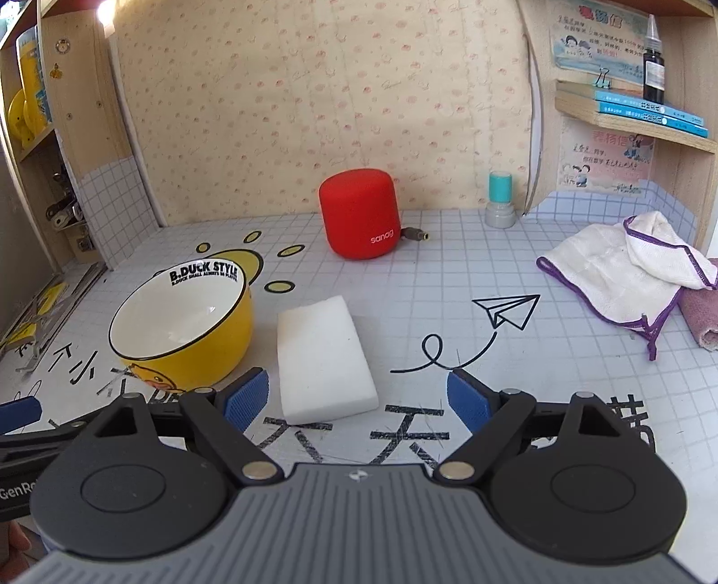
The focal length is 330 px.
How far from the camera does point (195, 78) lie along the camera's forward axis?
350 millimetres

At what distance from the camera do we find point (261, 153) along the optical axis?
1.393 feet

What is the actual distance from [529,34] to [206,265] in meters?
0.403

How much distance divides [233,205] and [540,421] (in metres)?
0.509

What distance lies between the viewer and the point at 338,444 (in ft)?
0.620

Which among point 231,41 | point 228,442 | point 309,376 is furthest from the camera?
point 231,41

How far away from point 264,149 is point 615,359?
466 mm

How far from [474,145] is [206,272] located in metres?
0.328

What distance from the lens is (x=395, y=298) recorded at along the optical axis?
11.56 inches

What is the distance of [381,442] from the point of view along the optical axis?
0.187 meters

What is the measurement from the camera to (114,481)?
0.043 metres

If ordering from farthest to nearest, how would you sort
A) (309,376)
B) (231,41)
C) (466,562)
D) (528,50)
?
(231,41) → (528,50) → (309,376) → (466,562)

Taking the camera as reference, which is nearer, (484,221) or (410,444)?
(410,444)

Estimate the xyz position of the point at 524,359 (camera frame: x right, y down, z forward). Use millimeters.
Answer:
(118, 47, 218)

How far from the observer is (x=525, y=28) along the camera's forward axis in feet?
0.803

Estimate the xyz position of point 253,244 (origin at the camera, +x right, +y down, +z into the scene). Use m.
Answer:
(-0.137, -0.063, 0.416)

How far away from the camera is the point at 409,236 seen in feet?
1.150

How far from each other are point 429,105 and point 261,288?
0.917ft

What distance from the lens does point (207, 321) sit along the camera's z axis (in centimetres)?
25.7

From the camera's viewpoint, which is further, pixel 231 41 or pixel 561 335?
pixel 231 41

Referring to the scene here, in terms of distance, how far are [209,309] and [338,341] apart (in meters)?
0.116

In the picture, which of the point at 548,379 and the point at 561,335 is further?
the point at 561,335

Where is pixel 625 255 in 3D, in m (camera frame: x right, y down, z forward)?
(0.267, -0.038, 0.259)
